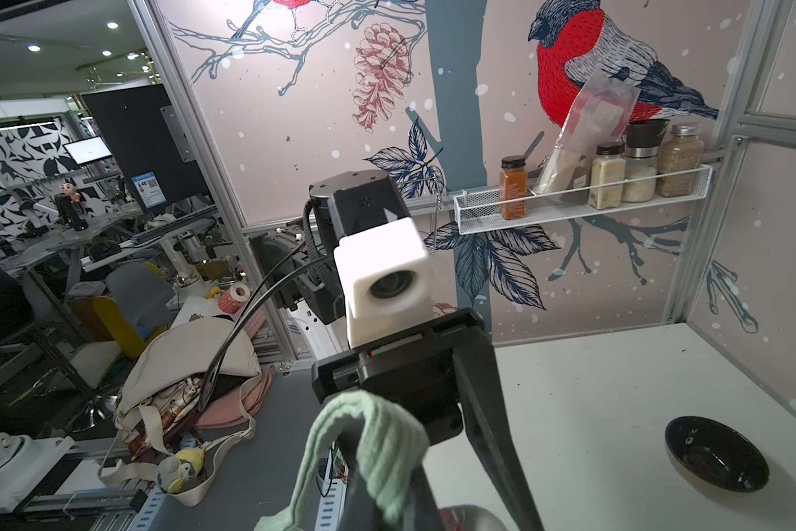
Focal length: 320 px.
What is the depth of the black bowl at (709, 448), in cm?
48.6
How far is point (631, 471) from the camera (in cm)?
54.2
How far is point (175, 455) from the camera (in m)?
0.658
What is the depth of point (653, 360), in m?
0.710
